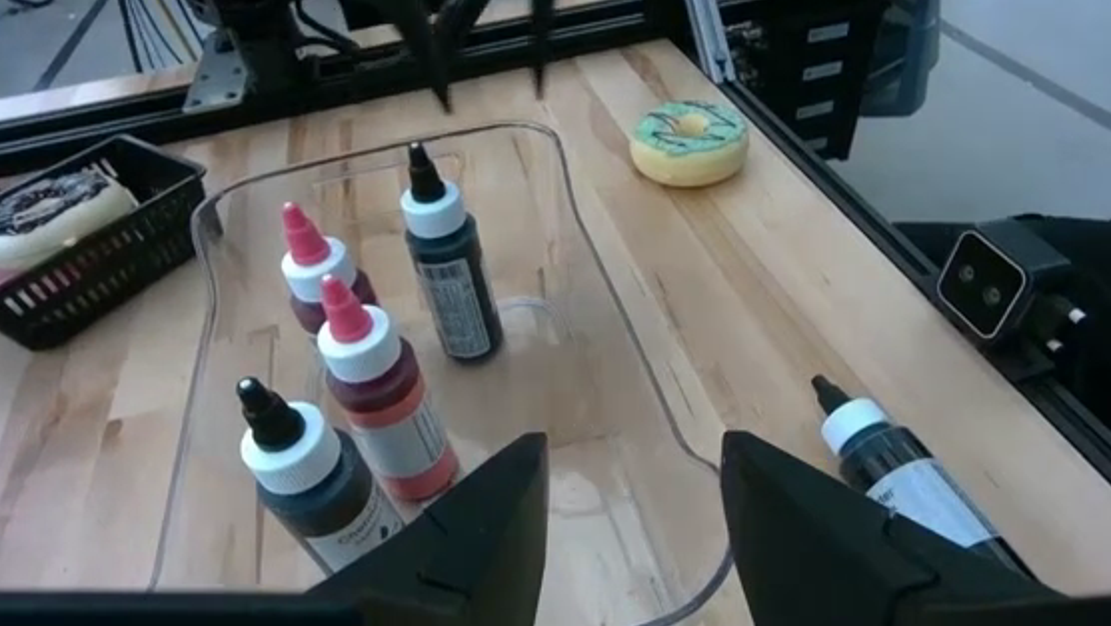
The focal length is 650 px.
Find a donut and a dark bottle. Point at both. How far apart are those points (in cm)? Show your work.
Donut: at (688, 149), depth ≈ 43.5 cm
Dark bottle: at (892, 469), depth ≈ 25.4 cm
Difference across the image ≈ 18.7 cm
Depth difference = 43.5 - 25.4 = 18.1 cm
Distance = √(difference across the image² + depth difference²) = √(18.7² + 18.1²) = 26.0 cm
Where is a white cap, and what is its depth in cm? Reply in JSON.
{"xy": [288, 469], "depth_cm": 20.2}
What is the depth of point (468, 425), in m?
0.33
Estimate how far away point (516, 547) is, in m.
0.08
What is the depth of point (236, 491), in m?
0.31
